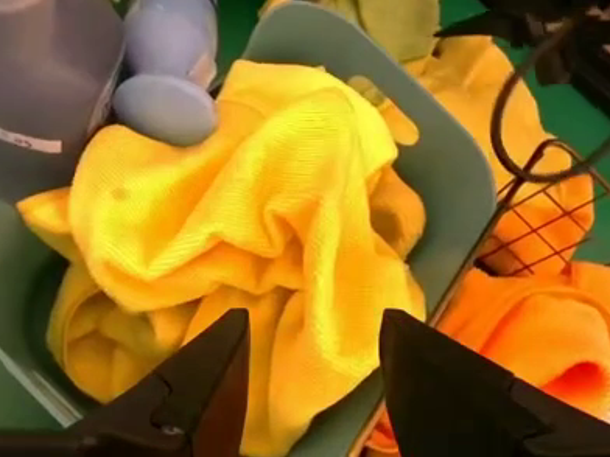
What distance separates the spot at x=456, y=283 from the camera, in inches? 11.2
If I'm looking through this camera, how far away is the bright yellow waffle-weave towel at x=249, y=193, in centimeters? 23.4
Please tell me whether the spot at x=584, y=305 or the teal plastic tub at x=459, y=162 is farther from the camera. teal plastic tub at x=459, y=162
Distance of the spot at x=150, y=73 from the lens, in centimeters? 24.8
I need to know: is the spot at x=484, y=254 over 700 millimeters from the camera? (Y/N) N
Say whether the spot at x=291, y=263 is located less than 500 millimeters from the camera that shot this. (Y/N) Y
